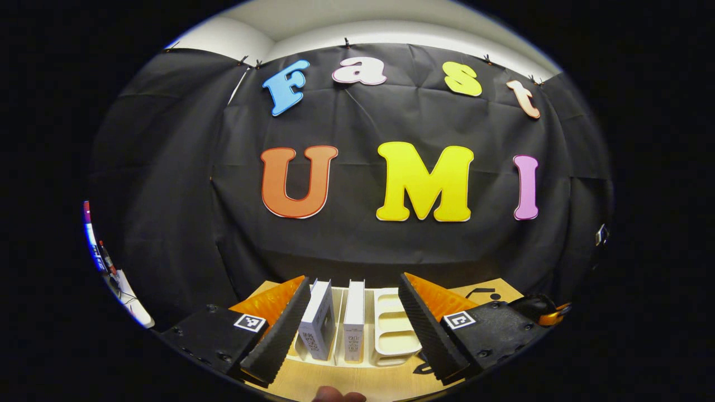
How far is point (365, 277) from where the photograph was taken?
0.54 metres

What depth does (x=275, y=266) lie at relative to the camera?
577mm

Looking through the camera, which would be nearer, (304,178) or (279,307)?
(279,307)

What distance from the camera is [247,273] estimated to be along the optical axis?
60.3cm

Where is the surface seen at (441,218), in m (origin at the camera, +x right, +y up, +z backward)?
(0.270, -0.055, -0.515)

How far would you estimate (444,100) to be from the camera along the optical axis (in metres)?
0.51

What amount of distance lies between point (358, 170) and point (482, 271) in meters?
0.65

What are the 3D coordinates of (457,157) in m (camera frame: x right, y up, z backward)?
(0.341, 0.177, -0.508)

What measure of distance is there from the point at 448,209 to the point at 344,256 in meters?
0.38

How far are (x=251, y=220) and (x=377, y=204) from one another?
45.9cm

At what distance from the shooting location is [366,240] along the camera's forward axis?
0.54m

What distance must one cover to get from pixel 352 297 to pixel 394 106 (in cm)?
65.8

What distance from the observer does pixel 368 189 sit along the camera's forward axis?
0.54 meters

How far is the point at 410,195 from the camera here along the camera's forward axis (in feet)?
1.72

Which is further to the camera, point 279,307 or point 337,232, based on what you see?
point 337,232

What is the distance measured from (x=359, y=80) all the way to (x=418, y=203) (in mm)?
589

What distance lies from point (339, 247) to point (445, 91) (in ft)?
2.57

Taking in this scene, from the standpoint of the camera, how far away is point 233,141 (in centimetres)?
55.2

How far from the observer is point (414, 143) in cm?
53.2

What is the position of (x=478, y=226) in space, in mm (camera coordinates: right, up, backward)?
(431, -94, -512)
